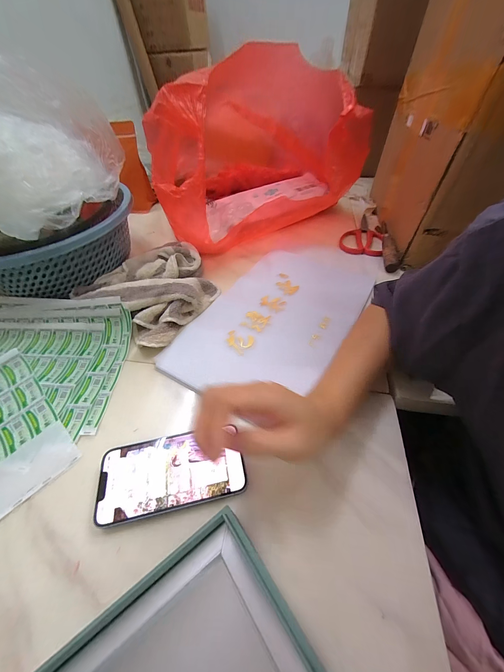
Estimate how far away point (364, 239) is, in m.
0.572
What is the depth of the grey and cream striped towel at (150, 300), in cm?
43.2
